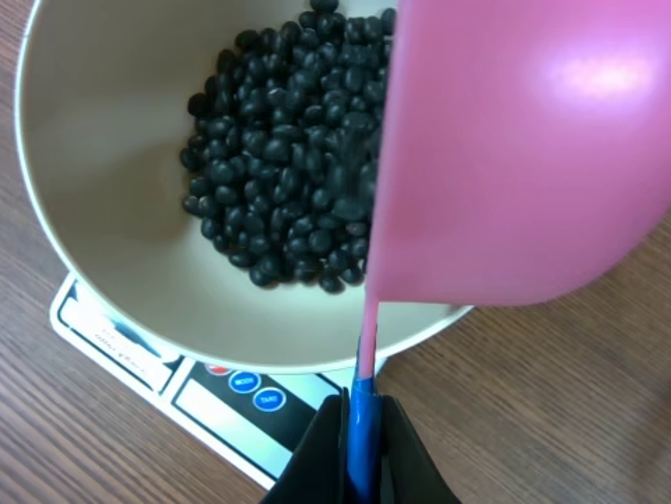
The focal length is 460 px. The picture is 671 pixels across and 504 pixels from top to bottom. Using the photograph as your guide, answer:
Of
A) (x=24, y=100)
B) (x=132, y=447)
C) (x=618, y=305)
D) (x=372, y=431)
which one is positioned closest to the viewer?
(x=372, y=431)

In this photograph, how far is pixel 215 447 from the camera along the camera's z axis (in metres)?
0.216

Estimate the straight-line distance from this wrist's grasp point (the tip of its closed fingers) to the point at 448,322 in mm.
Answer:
40

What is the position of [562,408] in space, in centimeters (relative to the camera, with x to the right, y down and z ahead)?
(11.0, 7.5, 21.2)

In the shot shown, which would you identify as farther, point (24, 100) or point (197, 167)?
point (197, 167)

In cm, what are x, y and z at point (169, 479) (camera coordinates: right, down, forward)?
(-8.4, 11.6, 23.5)

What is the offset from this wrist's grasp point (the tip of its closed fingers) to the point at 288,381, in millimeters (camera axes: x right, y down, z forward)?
(-27, 24, 114)

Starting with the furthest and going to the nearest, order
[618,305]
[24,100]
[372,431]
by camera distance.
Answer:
[618,305], [24,100], [372,431]

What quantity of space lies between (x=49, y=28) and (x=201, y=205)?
0.075 meters

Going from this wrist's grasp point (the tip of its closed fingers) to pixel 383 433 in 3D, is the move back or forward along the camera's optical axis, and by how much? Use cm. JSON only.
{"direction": "back", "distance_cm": 2.1}

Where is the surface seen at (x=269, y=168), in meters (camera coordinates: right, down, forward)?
(-0.026, -0.033, 0.182)

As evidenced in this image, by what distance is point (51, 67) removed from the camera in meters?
0.150

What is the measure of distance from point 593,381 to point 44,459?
0.927 ft

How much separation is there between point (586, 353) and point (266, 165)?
173mm

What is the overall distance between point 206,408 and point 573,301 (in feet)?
0.604

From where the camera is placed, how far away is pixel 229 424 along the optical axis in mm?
214

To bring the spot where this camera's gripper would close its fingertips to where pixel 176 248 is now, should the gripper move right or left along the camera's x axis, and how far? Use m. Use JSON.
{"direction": "left", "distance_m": 0.067}

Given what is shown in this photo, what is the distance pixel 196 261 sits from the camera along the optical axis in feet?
0.598

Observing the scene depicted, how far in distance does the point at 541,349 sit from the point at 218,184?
16.8cm

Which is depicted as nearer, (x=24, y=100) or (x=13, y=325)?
(x=24, y=100)

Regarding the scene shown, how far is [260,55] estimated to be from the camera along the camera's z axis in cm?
19.2

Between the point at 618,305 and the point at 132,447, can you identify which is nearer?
the point at 618,305

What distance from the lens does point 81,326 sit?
228mm

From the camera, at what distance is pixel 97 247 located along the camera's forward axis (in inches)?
5.87

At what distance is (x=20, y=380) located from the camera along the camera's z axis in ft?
0.817

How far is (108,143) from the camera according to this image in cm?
17.0

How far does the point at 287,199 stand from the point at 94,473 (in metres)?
0.181
